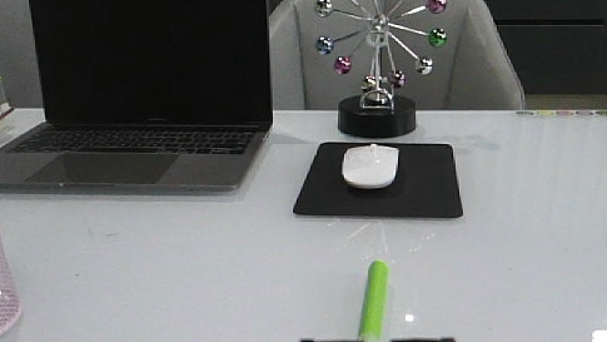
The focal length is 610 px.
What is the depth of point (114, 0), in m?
0.773
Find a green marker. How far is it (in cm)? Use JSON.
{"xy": [373, 315], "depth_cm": 41.8}
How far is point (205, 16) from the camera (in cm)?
77.6
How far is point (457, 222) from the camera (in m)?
0.573
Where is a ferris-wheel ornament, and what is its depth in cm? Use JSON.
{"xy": [376, 114], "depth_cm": 78.0}
